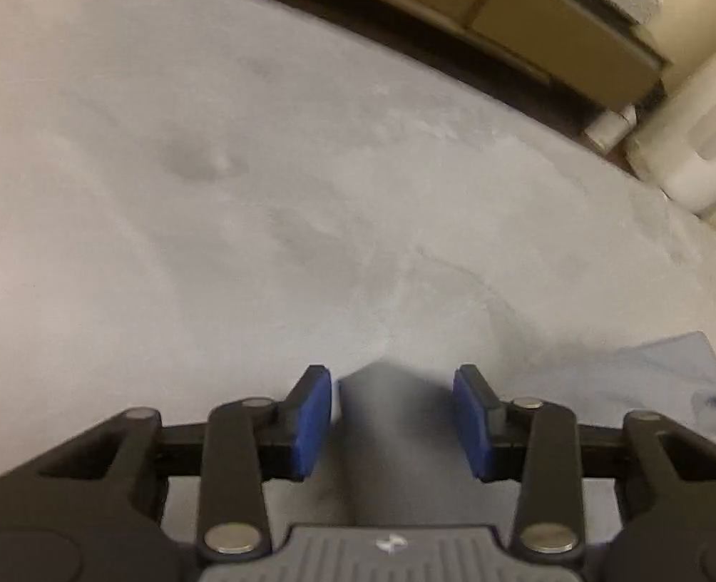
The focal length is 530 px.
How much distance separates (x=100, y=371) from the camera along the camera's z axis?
0.609 feet

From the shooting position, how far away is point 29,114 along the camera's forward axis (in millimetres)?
240

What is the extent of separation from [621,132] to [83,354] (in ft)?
5.958

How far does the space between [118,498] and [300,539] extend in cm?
2.8

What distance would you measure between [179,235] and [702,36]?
1.831 metres

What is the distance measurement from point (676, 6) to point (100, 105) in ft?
5.979

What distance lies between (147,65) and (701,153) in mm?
1862

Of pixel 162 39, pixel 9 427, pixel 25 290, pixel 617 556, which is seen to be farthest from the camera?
pixel 162 39

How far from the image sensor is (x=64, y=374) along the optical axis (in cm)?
17.6

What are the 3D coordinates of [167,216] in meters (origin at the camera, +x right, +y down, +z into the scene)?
(-0.095, -0.036, 0.250)

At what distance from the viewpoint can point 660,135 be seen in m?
1.523

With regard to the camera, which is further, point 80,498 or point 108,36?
point 108,36

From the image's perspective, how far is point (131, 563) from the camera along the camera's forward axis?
2.27 inches

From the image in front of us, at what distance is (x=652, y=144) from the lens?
61.06 inches

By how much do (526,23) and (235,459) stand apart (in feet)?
4.801

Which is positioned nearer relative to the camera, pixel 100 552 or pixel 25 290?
pixel 100 552

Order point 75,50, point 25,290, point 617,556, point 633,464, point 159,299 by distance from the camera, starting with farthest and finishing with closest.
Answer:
point 75,50 → point 159,299 → point 25,290 → point 633,464 → point 617,556

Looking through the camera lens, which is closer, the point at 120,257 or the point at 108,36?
the point at 120,257

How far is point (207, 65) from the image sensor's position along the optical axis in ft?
1.113

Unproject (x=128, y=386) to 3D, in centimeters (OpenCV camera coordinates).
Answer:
(-8.9, 3.7, 19.0)

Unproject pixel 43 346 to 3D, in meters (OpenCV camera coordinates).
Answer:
(-0.120, 0.023, 0.178)

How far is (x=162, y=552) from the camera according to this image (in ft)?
0.198

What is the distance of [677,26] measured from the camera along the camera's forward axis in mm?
1353
